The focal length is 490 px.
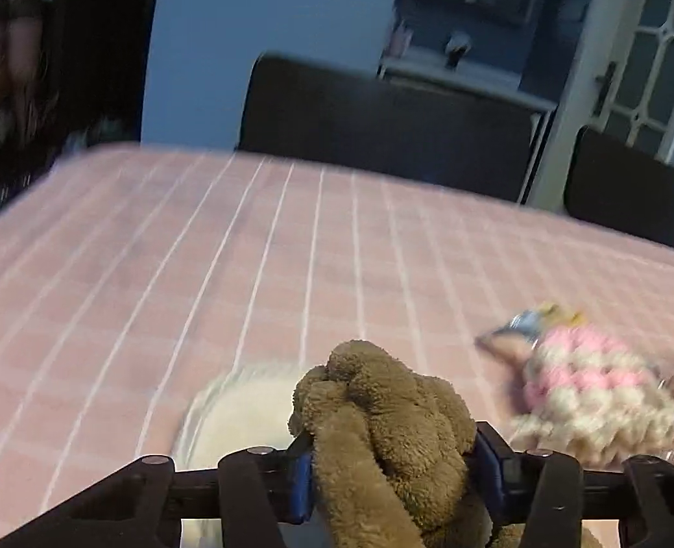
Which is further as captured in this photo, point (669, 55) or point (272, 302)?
point (669, 55)

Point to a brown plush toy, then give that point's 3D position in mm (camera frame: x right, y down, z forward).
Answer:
(396, 428), at (15, 41, 122)

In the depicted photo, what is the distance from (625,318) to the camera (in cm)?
41.5

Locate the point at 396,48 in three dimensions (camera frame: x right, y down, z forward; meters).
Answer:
(0.255, -1.089, 2.149)

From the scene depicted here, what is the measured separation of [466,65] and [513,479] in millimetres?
2508

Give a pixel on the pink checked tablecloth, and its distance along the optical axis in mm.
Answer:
(143, 286), 340 mm

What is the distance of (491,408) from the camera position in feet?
0.92

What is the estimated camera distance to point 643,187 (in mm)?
706

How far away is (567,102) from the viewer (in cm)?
179.7

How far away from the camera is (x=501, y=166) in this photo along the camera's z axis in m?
0.67

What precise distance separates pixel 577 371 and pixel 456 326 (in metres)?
0.11

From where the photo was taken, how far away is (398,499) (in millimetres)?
104

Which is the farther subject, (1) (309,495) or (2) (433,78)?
(2) (433,78)

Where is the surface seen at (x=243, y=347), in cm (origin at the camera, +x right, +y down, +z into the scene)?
(-5.9, 4.5, 29.9)

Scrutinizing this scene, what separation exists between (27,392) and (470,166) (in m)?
0.61

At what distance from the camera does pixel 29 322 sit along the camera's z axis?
282mm

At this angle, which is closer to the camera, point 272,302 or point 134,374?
point 134,374

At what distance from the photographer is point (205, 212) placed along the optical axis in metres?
0.46

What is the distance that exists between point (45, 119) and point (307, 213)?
263.9 cm
